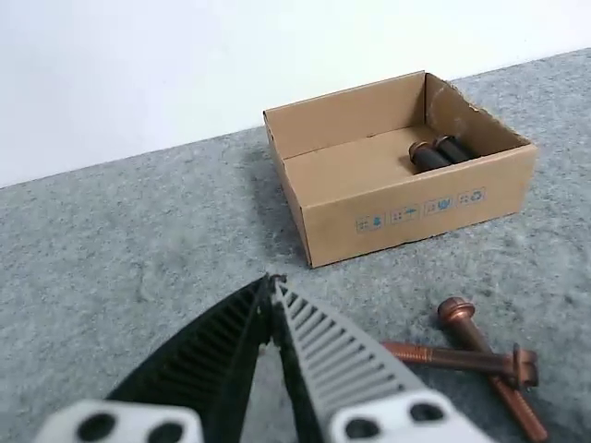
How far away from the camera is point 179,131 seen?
444 mm

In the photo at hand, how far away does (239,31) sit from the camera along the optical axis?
1.295 feet

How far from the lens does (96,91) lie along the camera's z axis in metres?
0.408

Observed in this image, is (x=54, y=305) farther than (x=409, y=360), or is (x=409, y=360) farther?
(x=54, y=305)

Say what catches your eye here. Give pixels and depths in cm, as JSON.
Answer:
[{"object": "cardboard box", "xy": [406, 217], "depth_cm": 26.2}]

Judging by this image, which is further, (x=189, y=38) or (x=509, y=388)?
(x=189, y=38)

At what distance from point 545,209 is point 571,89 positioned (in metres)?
0.190

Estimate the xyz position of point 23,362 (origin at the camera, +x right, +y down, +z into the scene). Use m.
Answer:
(-0.169, 0.088, 0.259)

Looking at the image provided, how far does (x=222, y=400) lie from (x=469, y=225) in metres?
0.240

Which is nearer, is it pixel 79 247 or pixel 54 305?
pixel 54 305

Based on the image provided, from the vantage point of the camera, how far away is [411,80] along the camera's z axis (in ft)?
1.201

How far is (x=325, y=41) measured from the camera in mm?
412

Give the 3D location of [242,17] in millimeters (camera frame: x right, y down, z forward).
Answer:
(-50, -188, 387)

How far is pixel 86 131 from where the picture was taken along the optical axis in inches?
16.90

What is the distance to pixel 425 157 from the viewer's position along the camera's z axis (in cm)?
32.1

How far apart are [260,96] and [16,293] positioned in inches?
11.03

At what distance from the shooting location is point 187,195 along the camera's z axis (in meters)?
0.373

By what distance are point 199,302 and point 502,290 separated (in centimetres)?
18.3
